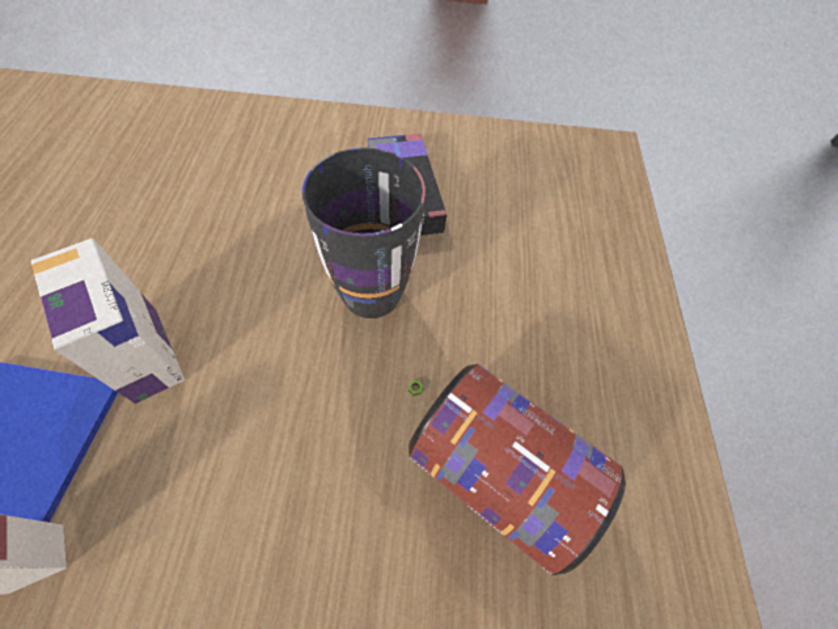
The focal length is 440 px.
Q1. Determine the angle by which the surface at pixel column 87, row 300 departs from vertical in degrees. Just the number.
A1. 90

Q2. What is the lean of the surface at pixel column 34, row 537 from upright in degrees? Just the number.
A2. 0

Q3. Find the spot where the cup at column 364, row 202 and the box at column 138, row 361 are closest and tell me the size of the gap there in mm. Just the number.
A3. 118

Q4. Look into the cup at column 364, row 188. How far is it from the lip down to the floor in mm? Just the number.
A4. 113

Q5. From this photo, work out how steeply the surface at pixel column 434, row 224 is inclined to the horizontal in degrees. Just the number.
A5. 90

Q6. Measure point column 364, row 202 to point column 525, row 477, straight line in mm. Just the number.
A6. 217

